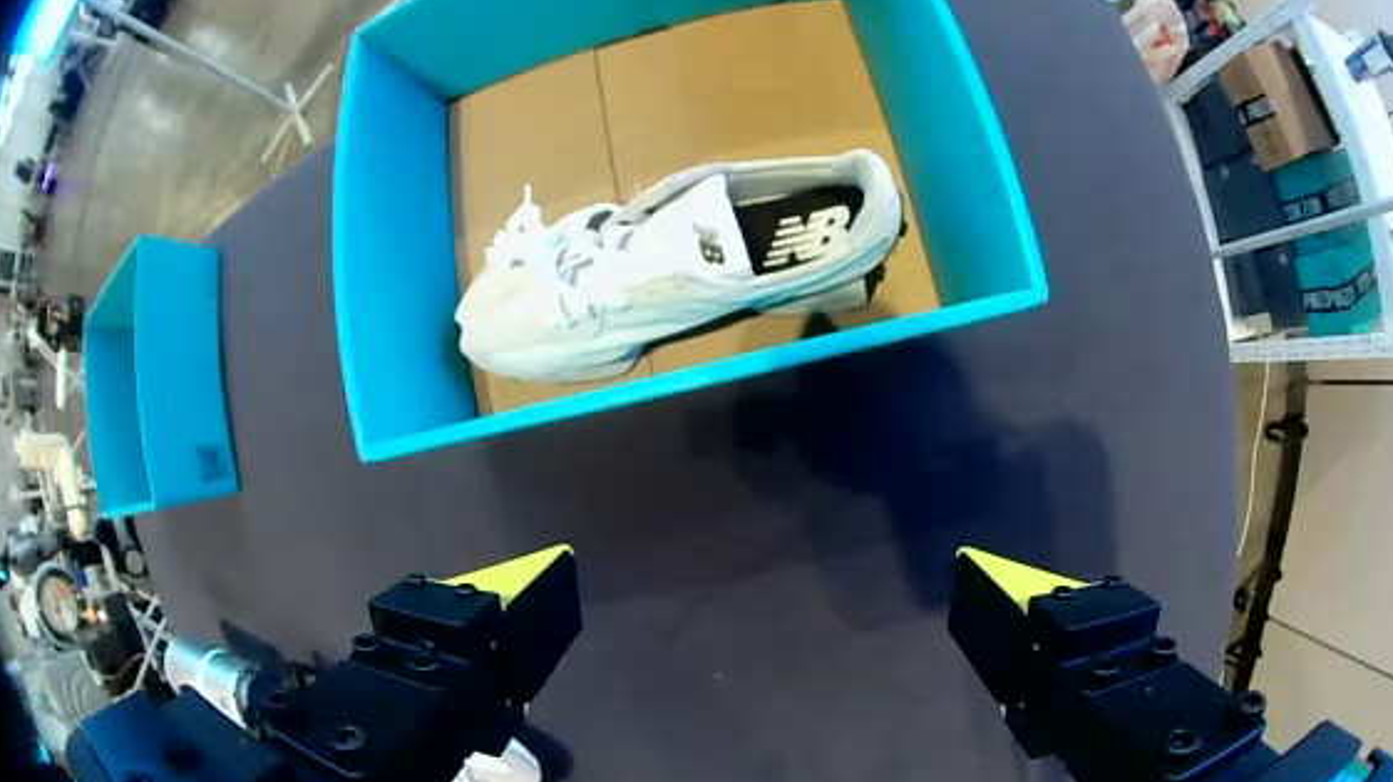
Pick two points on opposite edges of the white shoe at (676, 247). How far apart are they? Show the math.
Physical size ≈ 8.6 cm
Opposite edges: (665, 178), (691, 335)
Size in pixels = √((691 - 665)² + (335 - 178)²) = 159 px
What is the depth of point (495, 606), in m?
0.075
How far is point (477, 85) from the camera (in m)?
0.351
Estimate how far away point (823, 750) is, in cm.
36.2
